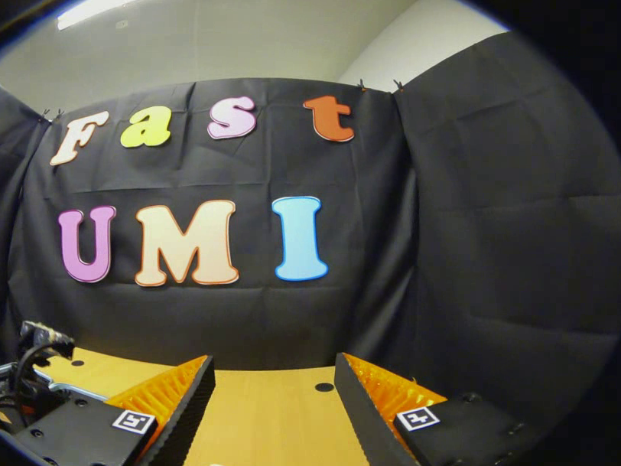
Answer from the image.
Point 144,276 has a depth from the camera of 66.6 centimetres.
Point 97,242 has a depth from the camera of 63.6 centimetres.
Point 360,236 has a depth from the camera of 82.3 centimetres.
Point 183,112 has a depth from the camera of 83.7 centimetres.
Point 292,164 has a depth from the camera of 86.6 centimetres.
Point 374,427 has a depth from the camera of 6.8 centimetres.
